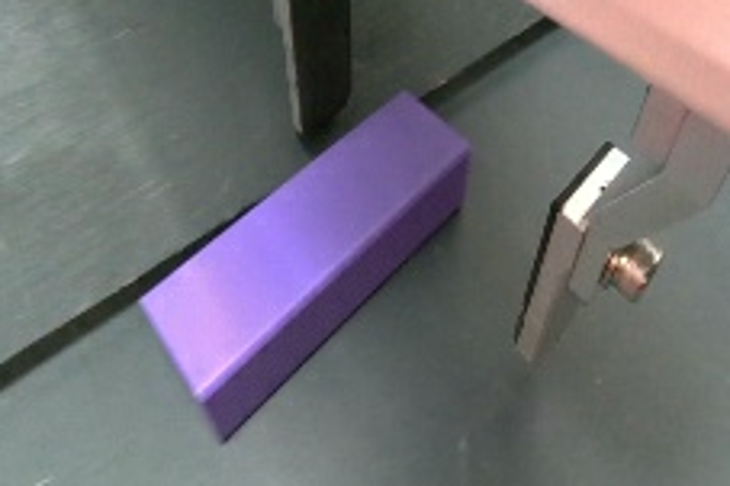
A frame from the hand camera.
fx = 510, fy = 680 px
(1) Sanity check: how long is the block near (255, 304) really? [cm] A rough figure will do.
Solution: 10 centimeters
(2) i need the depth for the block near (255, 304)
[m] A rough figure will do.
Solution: 0.13 meters
